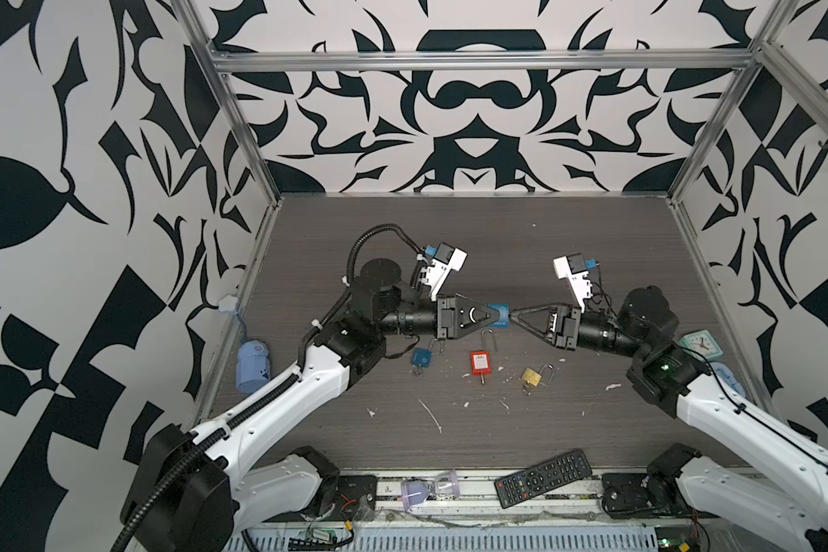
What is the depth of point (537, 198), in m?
1.274
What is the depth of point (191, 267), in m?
0.915
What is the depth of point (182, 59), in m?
0.891
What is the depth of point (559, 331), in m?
0.634
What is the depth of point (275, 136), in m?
1.128
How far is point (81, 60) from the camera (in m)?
0.640
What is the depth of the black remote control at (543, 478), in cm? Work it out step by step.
Physical size ≈ 18.2 cm
Edge pixels: (496, 496), (590, 459)
Size in pixels = √((590 − 496)² + (496 − 459)²) = 101 px
Focal length ≈ 430 px
Depth = focal length × physical size / size in pixels = 430 × 18.2 / 101 = 77.5 cm
